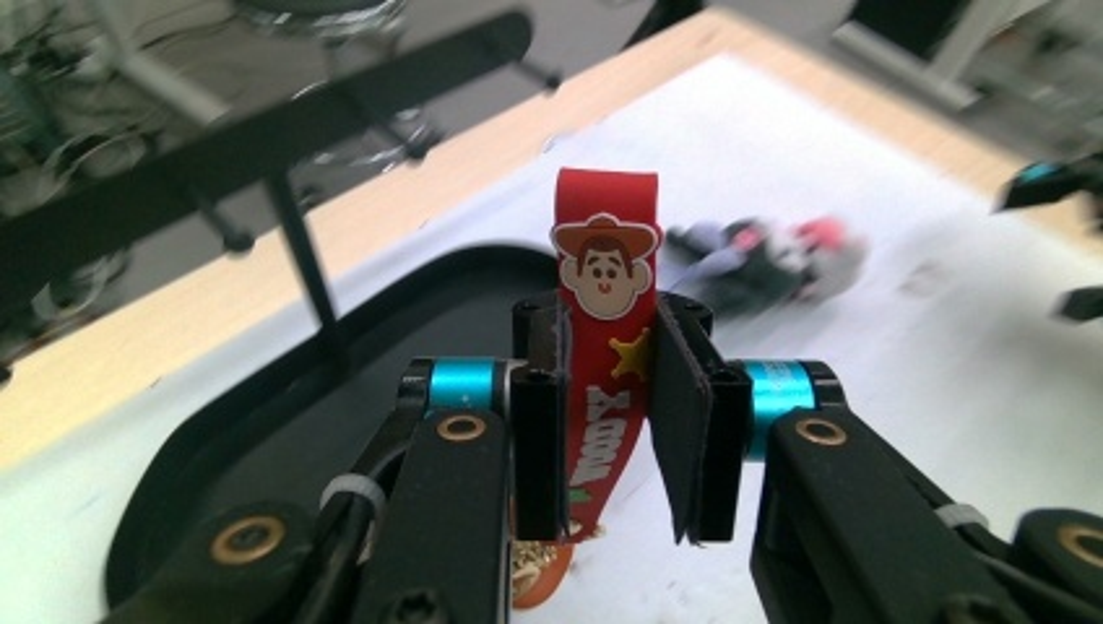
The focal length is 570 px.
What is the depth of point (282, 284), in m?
0.40
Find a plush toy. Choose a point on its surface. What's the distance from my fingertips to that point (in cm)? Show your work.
Where the fingertips would meet: pixel (602, 343), depth: about 11.2 cm
Plush toy: pixel (755, 266), depth: about 36.7 cm
Forward = object depth - fingertip depth = 36.7 - 11.2 = 25.5 cm
Right of the fingertips: about 12.4 cm
Down from the fingertips: about -3.5 cm
Straight-line distance = sqrt(forward^2 + right^2 + down^2) = sqrt(25.5^2 + 12.4^2 + (-3.5)^2) = 28.6 cm
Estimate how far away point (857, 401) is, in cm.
36.9
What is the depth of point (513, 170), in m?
0.48
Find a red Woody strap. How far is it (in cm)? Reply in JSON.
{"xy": [607, 235], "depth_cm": 8.4}
